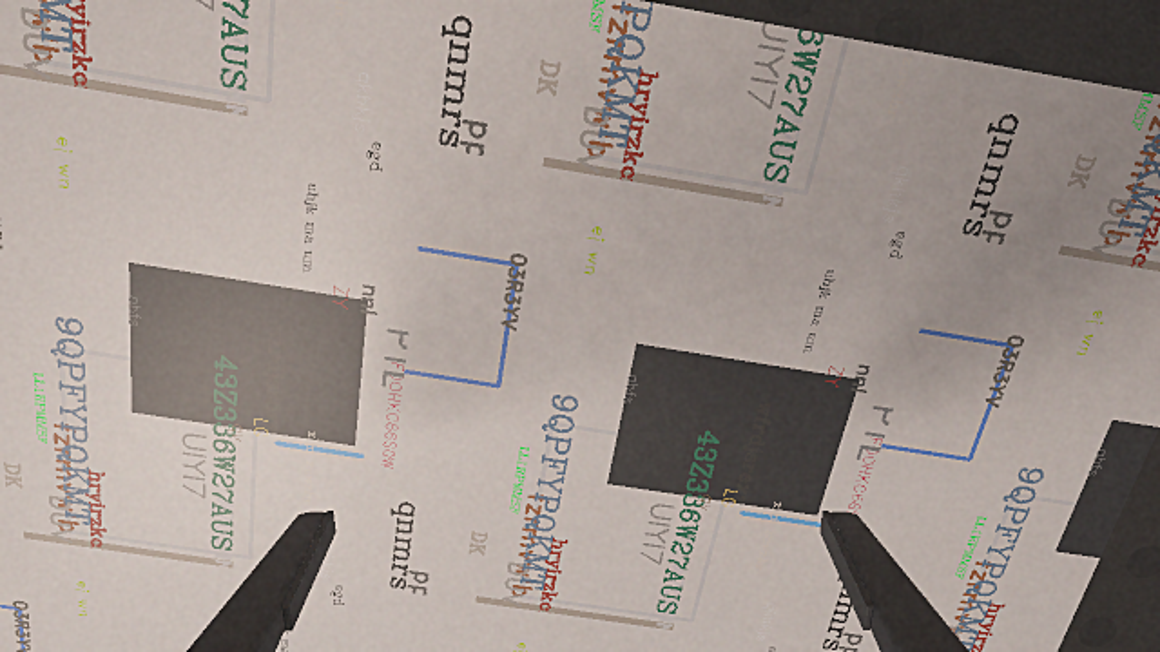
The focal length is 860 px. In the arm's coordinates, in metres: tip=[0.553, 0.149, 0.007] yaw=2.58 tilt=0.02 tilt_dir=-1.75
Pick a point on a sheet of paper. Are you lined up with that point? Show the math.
Sheet of paper: pixel (557, 325)
Where the gripper would land: (579, 448)
Offset right in the picture ~ -0.006 m
Offset up in the picture ~ 0.033 m
Picture right, in the arm's axes = (cos(yaw), sin(yaw)) = (cos(2.58), sin(2.58)) = (-0.846, 0.533)
Picture up, in the arm's axes = (-sin(yaw), cos(yaw)) = (-0.533, -0.846)
Move = offset right * picture right + offset up * picture up = -0.006 * (-0.846, 0.533) + 0.033 * (-0.533, -0.846) = (-0.013, -0.031) m
Target = tip + move = (0.553, 0.149) + (-0.013, -0.031) = (0.540, 0.118) m
Length of the move = sqrt((-0.013)**2 + (-0.031)**2) = 0.034 m
Lined up (within 0.02 m)? 0.034 >= 0.02, so no
